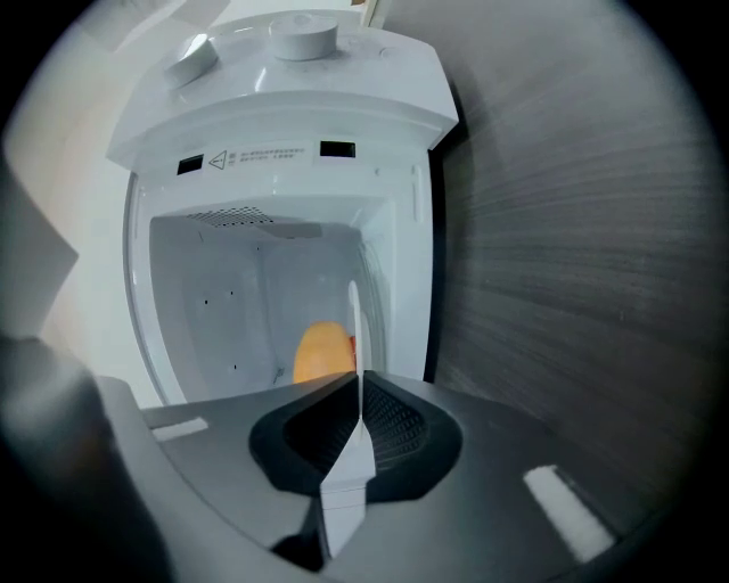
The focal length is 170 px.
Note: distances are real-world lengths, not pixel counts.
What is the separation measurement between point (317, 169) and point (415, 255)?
0.090 meters

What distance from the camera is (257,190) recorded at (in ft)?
0.298

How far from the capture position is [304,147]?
0.090 meters

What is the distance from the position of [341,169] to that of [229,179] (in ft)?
0.247

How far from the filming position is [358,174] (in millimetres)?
102

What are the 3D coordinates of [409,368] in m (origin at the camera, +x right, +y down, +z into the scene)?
(0.040, 0.072, 0.140)

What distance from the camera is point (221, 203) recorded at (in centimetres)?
8.8

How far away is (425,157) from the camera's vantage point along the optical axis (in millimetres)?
107

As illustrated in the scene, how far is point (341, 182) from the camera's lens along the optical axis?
3.98 inches

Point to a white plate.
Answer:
[358, 330]

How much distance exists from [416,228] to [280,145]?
110 mm

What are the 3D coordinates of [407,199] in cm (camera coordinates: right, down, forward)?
(3.1, -6.3, 11.3)

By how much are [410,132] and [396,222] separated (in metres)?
0.062

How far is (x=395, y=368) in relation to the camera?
137 millimetres

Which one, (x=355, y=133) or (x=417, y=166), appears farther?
(x=417, y=166)

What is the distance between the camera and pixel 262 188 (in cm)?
9.1
